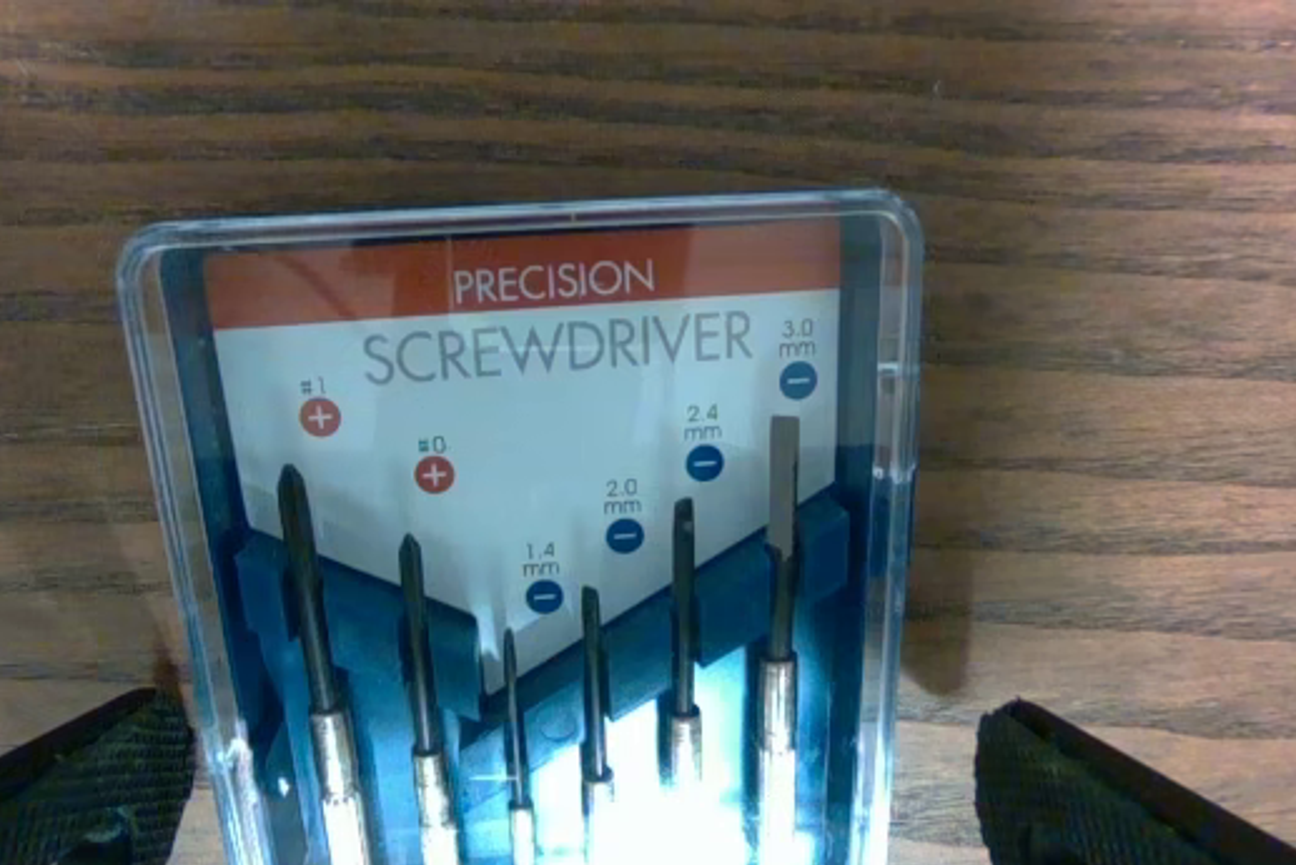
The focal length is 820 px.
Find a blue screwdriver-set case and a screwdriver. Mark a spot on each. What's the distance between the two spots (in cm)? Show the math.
Blue screwdriver-set case: at (532, 417), depth ≈ 8.6 cm
Screwdriver: at (332, 713), depth ≈ 8.7 cm
Offset in the image plane ≈ 3.8 cm
Depth offset = 8.7 - 8.6 = 0.1 cm
Total distance = √(offset in the image plane² + depth offset²) = √(3.8² + 0.1²) = 3.8 cm
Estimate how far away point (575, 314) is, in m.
0.08
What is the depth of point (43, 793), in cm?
7.1
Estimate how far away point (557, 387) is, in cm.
8.6
